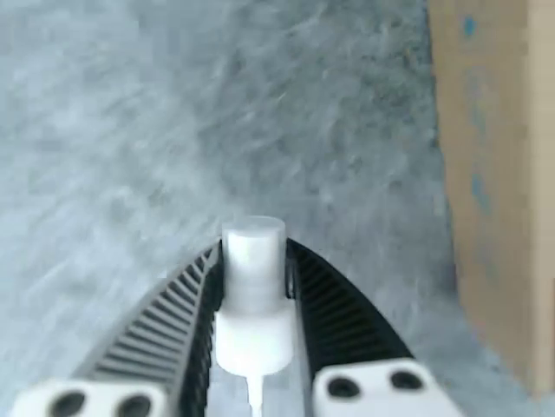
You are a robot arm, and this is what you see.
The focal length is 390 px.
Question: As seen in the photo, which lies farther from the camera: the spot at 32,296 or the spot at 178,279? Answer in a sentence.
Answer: In this photo, of the spot at 32,296 and the spot at 178,279, the more distant one is the spot at 32,296.

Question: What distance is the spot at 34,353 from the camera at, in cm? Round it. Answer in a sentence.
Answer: Along the camera's viewing axis, the spot at 34,353 is 18 centimeters out.

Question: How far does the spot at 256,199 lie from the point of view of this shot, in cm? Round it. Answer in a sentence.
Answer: In camera coordinates, the spot at 256,199 has a depth of 15 centimeters.

